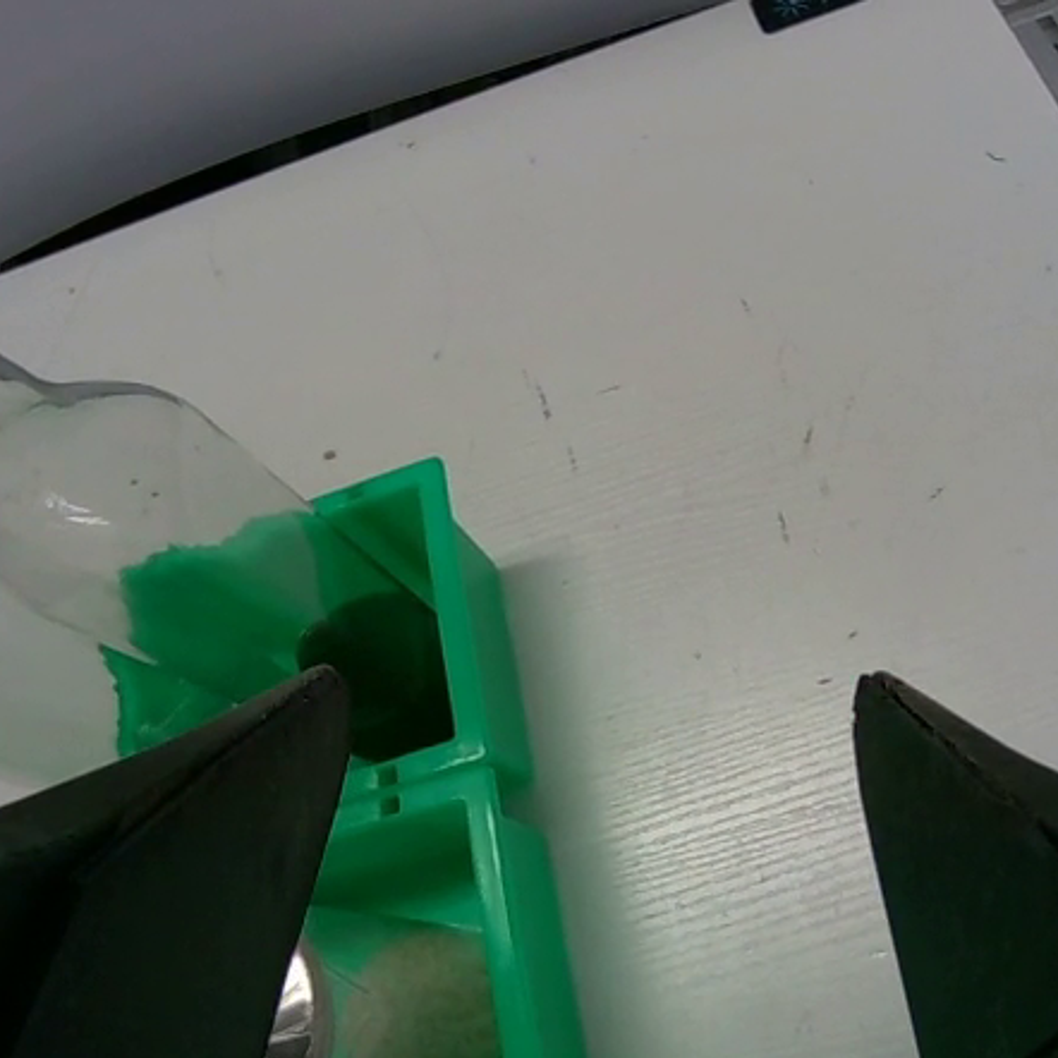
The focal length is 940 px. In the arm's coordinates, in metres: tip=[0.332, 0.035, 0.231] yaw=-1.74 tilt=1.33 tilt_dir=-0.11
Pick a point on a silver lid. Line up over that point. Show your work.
Silver lid: at (300, 1028)
Going straight down, the gripper lands at: (770, 880)
Gap right in the image ≈ -0.085 m
Gap up in the image ≈ -0.050 m
Image right, in the arm's axes = (cos(yaw), sin(yaw)) = (cos(-1.74), sin(-1.74)) = (-0.168, -0.986)
Image up, in the arm's axes = (-sin(yaw), cos(yaw)) = (0.986, -0.168)
Move = gap right × image right + gap up × image up = -0.085 × (-0.168, -0.986) + (-0.050) × (0.986, -0.168) = (-0.035, 0.092) m
Goal = tip + move = (0.332, 0.035) + (-0.035, 0.092) = (0.297, 0.127) m
Length of the move = √((-0.035)² + 0.092²) = 0.098 m
Lined up before moving (within 0.02 m)? 0.098 ≥ 0.02, so no
